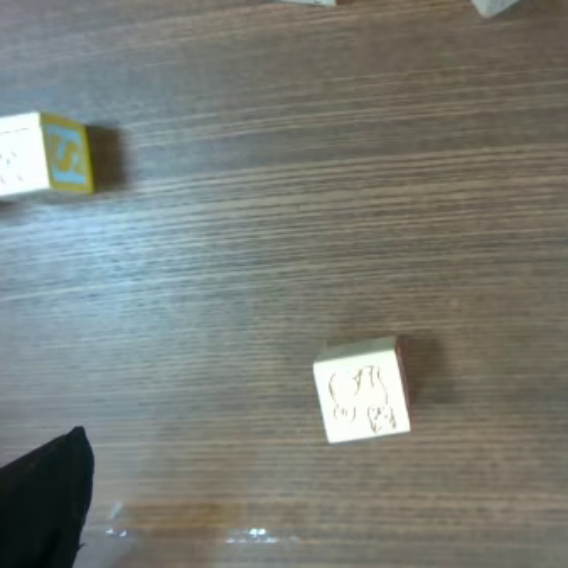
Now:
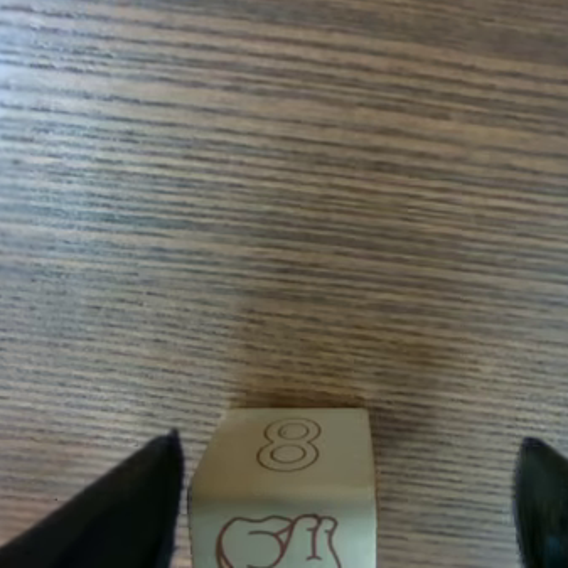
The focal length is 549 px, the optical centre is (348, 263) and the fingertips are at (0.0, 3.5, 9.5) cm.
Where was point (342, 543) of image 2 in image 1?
[384, 377]
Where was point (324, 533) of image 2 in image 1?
[375, 374]
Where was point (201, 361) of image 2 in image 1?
[309, 325]
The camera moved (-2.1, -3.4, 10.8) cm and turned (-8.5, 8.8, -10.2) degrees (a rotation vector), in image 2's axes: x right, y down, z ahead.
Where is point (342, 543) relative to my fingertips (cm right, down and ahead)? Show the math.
In image 1: (384, 377)
Lens distortion: small
Without the rotation = (384, 377) rotated by (8.5, -8.8, 10.2) degrees = (287, 292)
Disparity in y = 292 - 543 = -251 px
Pixels from centre = 292 - 263 = 29 px
Depth = (focal length * move down - pixels from centre * move ahead) / disparity = (549 * (-3.4) - 29 * 10.8) / (-251) = (-1866.6 - 313.2) / (-251) = -2179.8 / (-251) = 8.7 cm
Right of the camera = (x - centre x) * depth / focal length = (342 - 348) * 8.7 / 549 = -0.1 cm
Down from the camera = (y - centre y) * depth / focal length = (543 - 263) * 8.7 / 549 = 4.4 cm
Offset = (right, down, depth) - fingertips = (-0.1, 4.4, 8.7) - (0.0, 3.5, 9.5) = (-0.1, 0.9, -0.8) cm
Would closing now pinch that exact spot? yes
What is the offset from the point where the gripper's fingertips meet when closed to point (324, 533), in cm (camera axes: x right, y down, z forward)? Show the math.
In image 1: (375, 374)
Lens distortion: small
Without the rotation = (375, 374) rotated by (8.5, -8.8, 10.2) degrees = (278, 287)
Disparity in y = 287 - 533 = -246 px
Pixels from centre = 287 - 263 = 24 px
Depth = (focal length * move down - pixels from centre * move ahead) / disparity = (549 * (-3.4) - 24 * 10.8) / (-246) = (-1866.6 - 259.2) / (-246) = -2125.8 / (-246) = 8.6 cm
Right of the camera = (x - centre x) * depth / focal length = (324 - 348) * 8.6 / 549 = -0.4 cm
Down from the camera = (y - centre y) * depth / focal length = (533 - 263) * 8.6 / 549 = 4.2 cm
Offset = (right, down, depth) - fingertips = (-0.4, 4.2, 8.6) - (0.0, 3.5, 9.5) = (-0.4, 0.7, -0.9) cm
Would closing now pinch that exact spot? yes
